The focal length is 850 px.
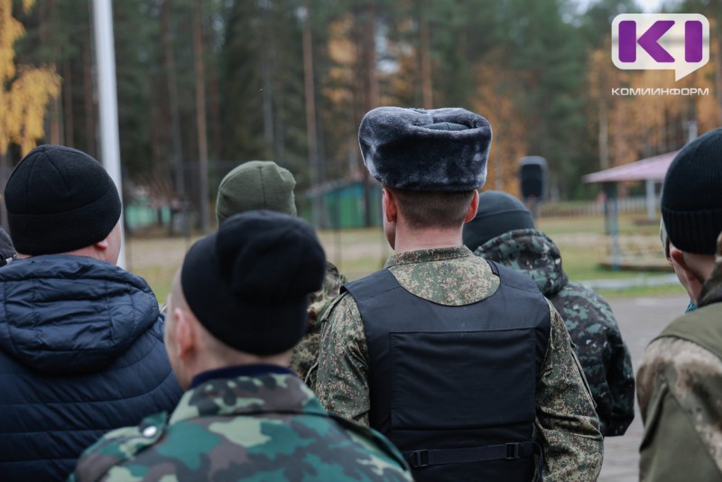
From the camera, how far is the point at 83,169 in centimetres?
236

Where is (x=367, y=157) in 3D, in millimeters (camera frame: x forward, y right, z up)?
(2512, 20, 247)

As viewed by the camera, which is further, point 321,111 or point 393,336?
point 321,111

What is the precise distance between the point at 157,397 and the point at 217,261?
2.64 ft

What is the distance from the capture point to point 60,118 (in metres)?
34.5

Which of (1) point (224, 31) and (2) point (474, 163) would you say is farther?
(1) point (224, 31)

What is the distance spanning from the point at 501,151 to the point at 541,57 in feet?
24.3

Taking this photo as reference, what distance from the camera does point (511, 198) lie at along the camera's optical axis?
3492 mm

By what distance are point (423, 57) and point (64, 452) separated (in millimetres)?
44144

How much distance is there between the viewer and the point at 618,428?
3391 millimetres

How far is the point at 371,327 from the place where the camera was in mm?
2279

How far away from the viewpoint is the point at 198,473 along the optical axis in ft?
4.57

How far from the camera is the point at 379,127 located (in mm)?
2436

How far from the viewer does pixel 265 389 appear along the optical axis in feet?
4.89

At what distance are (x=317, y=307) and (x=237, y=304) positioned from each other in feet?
5.02

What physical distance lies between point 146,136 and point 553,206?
24680 mm

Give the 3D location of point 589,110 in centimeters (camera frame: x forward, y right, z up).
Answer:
(5728, 1546, 881)

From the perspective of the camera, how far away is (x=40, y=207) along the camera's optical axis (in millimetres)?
2283

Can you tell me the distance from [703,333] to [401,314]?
894mm

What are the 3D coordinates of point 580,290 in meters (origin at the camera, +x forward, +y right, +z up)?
(3.38, 0.88, -0.20)

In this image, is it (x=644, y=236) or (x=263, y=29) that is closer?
(x=644, y=236)

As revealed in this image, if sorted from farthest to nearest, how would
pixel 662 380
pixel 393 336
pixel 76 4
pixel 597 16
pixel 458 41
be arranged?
pixel 597 16, pixel 458 41, pixel 76 4, pixel 393 336, pixel 662 380

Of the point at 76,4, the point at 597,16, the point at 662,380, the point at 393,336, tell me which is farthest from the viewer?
the point at 597,16
